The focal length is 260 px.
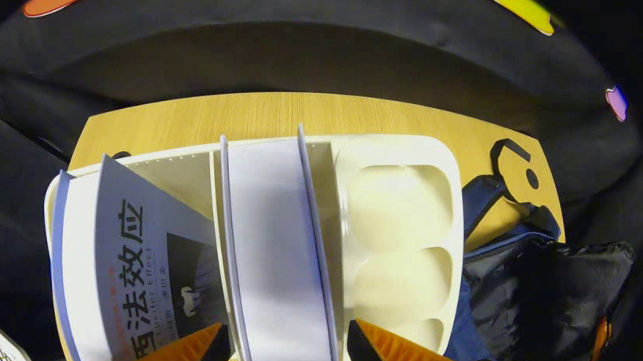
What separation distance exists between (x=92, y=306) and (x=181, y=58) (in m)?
0.39

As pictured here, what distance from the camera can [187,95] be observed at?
0.39 metres

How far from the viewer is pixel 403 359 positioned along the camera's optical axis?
0.08 m

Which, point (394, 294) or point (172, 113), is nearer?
point (394, 294)

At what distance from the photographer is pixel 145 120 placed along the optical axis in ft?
1.17

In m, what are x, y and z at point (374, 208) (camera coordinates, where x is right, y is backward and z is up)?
(0.037, -0.168, -0.021)

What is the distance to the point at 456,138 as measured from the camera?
447 millimetres

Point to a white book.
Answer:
(278, 283)

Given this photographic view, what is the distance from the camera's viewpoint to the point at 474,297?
280 mm

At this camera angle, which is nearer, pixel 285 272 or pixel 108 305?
pixel 108 305

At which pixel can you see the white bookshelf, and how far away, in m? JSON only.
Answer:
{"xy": [396, 174], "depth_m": 0.180}

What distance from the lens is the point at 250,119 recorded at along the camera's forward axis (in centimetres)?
38.5

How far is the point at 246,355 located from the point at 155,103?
1.577 ft

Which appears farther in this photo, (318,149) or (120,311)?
(318,149)

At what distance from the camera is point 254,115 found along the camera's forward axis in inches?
15.34

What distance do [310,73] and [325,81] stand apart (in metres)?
0.03

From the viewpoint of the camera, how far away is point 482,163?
0.44m

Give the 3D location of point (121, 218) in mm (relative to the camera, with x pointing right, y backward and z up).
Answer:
(-89, -84, -15)
